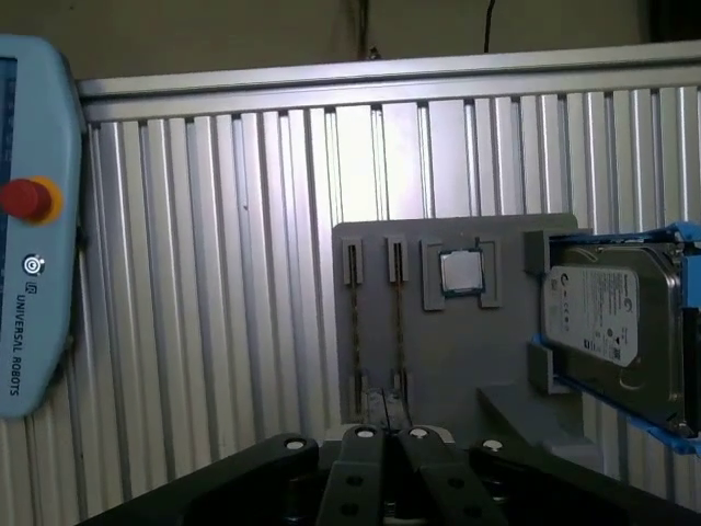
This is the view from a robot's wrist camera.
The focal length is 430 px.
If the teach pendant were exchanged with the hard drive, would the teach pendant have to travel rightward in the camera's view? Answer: yes
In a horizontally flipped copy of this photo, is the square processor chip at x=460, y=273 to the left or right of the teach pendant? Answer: left
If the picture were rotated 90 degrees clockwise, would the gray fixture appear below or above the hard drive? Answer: above
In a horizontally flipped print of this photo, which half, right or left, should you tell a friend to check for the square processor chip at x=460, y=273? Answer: left
